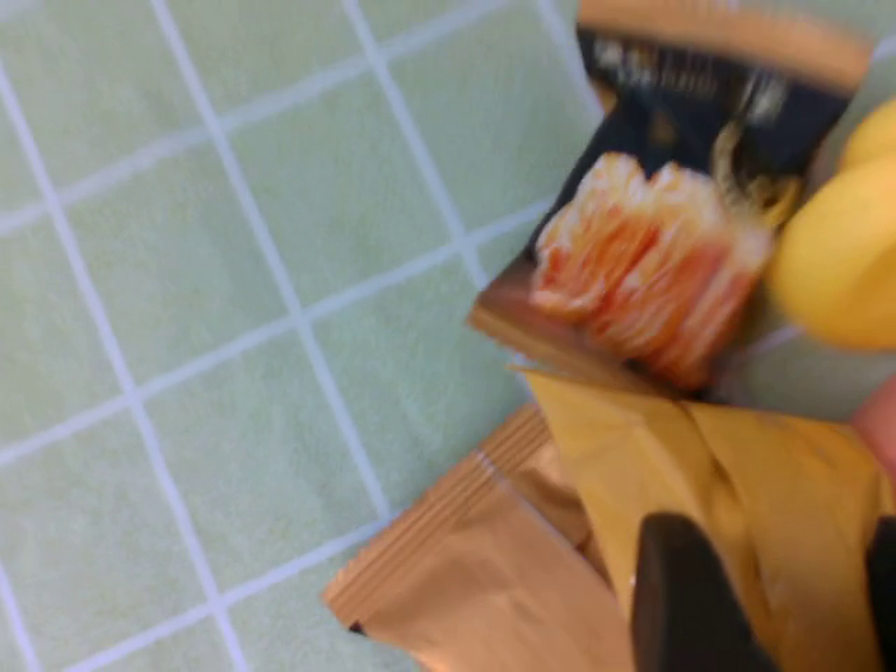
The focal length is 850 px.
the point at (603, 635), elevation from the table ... 2 cm.
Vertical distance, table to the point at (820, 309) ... 2 cm.
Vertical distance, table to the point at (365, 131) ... 0 cm.
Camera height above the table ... 19 cm.
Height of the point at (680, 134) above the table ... 3 cm.
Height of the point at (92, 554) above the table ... 0 cm.
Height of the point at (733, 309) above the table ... 2 cm.
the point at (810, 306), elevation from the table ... 2 cm.
